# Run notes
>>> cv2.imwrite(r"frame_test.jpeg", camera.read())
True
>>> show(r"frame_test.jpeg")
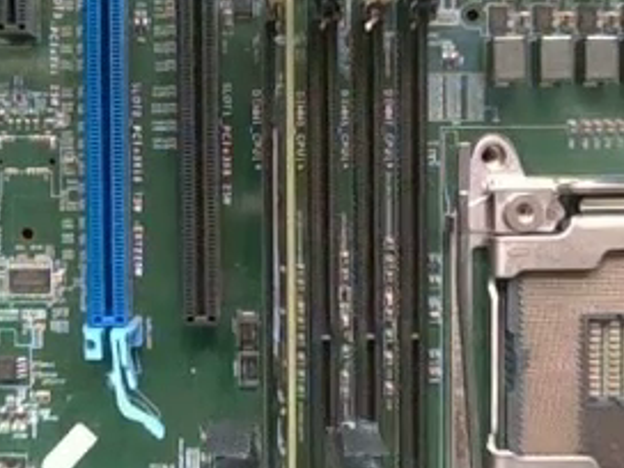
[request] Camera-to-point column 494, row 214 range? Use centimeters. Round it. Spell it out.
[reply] twenty-one centimetres
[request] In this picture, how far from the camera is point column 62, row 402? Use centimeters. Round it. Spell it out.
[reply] twenty-one centimetres
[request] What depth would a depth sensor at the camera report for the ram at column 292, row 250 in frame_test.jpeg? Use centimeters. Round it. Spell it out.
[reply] twenty-one centimetres
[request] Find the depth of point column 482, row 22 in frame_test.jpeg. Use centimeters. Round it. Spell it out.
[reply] twenty-one centimetres
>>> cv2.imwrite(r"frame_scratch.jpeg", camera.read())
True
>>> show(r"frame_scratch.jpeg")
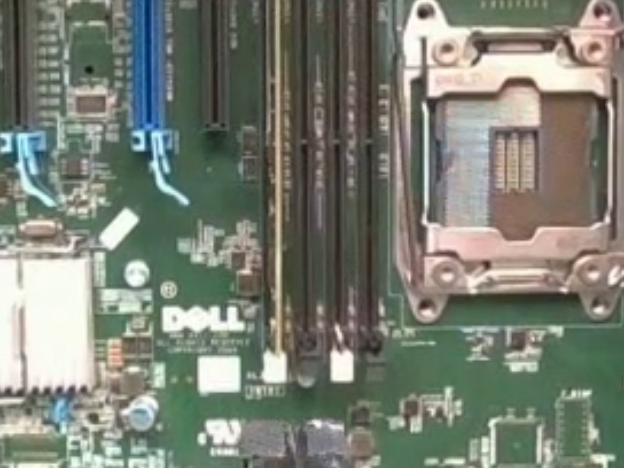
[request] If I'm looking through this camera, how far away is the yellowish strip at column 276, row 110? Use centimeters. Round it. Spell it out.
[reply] twenty-eight centimetres
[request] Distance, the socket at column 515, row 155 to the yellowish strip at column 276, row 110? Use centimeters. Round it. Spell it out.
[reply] eight centimetres
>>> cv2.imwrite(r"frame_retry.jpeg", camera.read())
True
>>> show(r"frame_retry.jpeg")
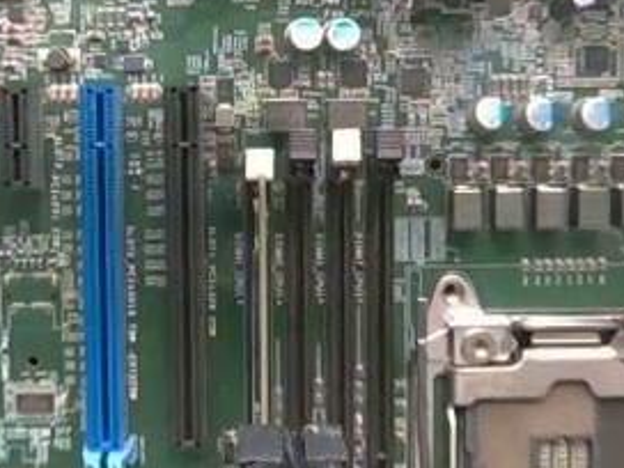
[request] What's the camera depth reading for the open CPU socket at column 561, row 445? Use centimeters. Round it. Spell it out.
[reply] twenty-four centimetres
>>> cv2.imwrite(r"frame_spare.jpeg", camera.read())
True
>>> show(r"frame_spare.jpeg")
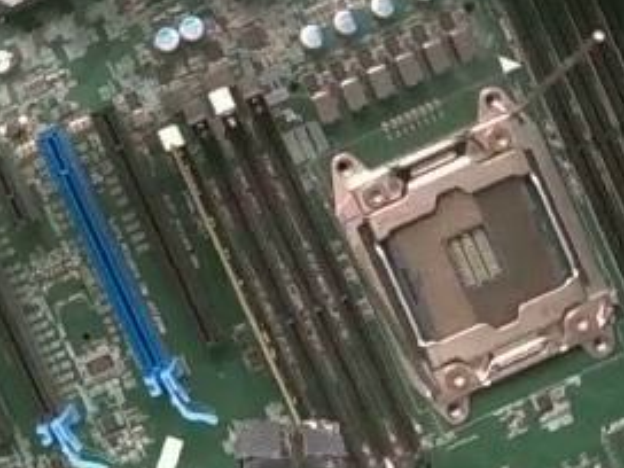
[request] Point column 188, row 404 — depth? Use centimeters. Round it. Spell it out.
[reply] thirty-one centimetres
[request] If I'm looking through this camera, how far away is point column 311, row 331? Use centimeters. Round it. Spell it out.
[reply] thirty-two centimetres
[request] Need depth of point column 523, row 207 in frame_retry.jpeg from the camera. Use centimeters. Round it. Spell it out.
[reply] twenty-three centimetres
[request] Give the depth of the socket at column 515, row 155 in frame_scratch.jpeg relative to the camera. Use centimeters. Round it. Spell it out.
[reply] twenty-nine centimetres
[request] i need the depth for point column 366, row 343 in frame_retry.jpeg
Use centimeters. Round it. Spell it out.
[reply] twenty-three centimetres
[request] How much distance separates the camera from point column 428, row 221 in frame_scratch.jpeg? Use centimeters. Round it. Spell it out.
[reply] twenty-nine centimetres
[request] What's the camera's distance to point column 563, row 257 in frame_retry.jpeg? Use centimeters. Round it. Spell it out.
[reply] twenty-four centimetres
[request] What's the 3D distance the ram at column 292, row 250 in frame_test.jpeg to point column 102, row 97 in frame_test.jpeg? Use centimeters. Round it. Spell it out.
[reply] five centimetres
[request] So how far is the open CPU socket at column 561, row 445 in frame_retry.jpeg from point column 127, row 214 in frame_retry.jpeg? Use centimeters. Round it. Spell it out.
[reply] thirteen centimetres
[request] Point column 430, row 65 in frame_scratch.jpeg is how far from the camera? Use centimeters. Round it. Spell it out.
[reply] twenty-nine centimetres
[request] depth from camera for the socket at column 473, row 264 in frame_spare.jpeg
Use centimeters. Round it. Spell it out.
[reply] thirty-two centimetres
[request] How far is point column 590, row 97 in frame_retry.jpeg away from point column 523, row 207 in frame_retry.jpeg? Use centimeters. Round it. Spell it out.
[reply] three centimetres
